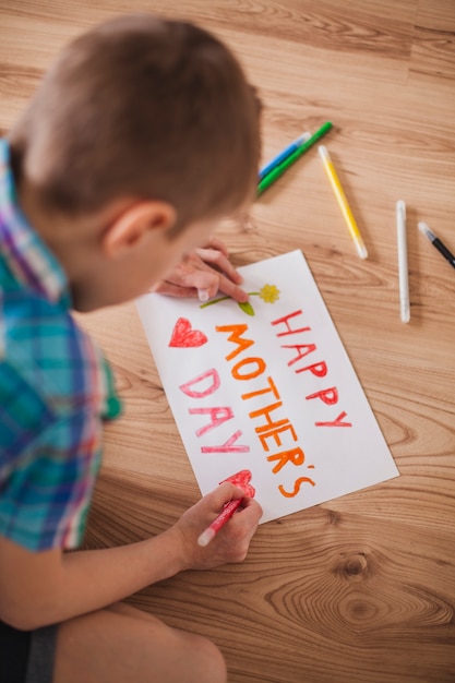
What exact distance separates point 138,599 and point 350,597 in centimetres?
23

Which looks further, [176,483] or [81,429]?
[176,483]

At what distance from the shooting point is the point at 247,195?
19.2 inches

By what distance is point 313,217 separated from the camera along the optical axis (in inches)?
33.7

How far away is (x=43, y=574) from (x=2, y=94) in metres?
0.67

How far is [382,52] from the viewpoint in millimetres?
957

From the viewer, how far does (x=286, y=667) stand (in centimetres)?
67

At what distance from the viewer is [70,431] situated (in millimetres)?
431

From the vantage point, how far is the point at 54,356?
425 millimetres

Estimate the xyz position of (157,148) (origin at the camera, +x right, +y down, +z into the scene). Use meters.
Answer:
(-0.04, -0.12, 0.41)

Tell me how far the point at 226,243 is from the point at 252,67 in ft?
0.95

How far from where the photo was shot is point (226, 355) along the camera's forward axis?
2.54ft

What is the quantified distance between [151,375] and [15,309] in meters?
0.35

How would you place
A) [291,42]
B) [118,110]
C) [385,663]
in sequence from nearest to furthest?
[118,110] → [385,663] → [291,42]

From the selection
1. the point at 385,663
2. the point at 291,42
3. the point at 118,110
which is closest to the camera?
the point at 118,110

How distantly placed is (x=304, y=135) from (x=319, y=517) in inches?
19.9

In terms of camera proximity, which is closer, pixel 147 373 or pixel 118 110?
pixel 118 110

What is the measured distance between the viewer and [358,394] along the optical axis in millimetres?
765

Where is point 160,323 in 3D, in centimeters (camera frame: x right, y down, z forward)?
(-8, -2, 79)

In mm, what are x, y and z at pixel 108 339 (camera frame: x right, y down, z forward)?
(-146, -2, 786)

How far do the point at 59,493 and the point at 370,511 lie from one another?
399mm

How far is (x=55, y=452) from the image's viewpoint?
0.43 meters
